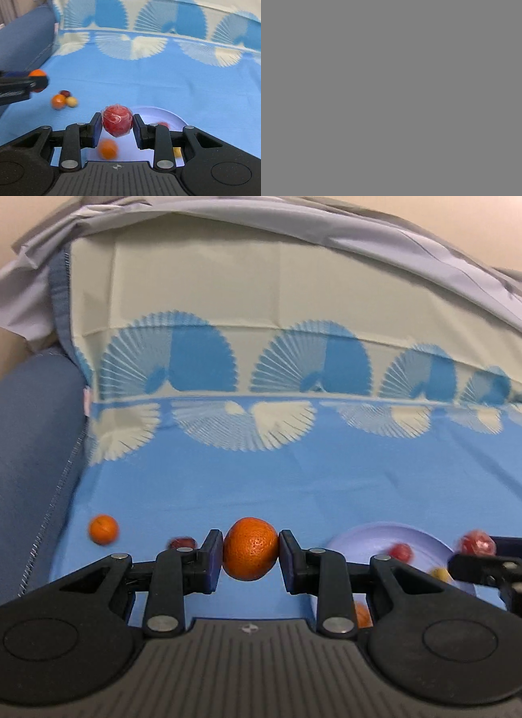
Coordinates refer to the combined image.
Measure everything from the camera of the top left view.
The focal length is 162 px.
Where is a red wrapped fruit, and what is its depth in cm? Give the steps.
Location: (117, 123)
Endpoints: (117, 104), (117, 137)
Size in the image = 137 - 104 = 33 px
Real size ≈ 2.9 cm
Depth = focal length * real size / size in the image = 162 * 2.9 / 33 = 14.2 cm
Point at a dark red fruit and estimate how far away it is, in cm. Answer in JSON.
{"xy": [65, 93], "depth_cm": 40.2}
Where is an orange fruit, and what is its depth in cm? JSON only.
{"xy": [107, 148], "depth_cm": 26.2}
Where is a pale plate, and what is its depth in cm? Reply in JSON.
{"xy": [175, 118], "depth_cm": 30.9}
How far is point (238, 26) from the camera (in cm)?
47.9
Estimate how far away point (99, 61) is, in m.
0.529
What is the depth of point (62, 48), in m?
0.629
